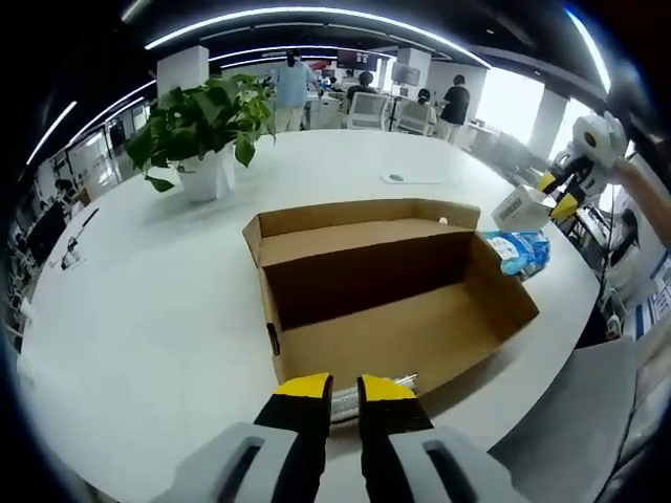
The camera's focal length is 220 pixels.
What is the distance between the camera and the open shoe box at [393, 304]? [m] 0.291
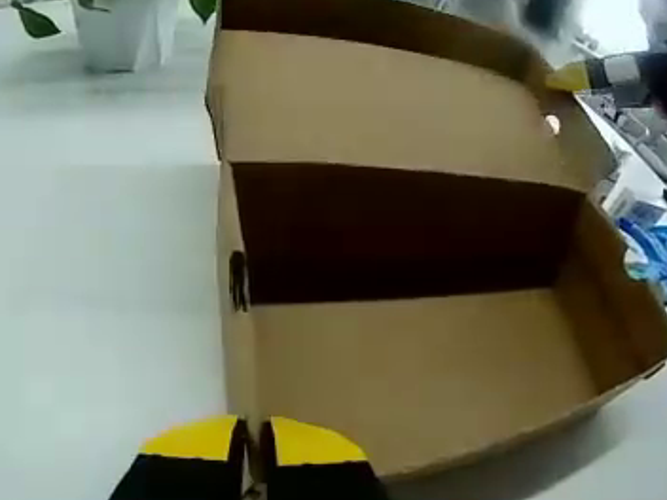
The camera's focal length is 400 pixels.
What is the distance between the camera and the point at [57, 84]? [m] 0.386
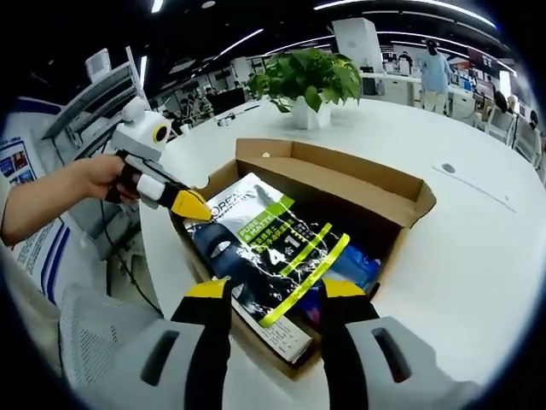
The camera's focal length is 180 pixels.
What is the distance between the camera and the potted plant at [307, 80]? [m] 0.432
